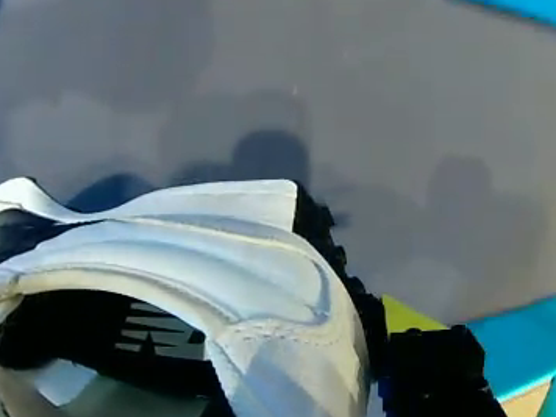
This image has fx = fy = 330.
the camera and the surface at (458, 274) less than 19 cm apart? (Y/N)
N

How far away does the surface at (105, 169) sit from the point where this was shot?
30.7 cm

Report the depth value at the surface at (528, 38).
27.0 cm

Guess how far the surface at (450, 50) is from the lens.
27.9 cm

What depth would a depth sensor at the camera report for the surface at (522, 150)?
30.3 cm

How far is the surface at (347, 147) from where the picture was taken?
30.3 cm

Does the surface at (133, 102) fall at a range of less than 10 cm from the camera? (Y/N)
N

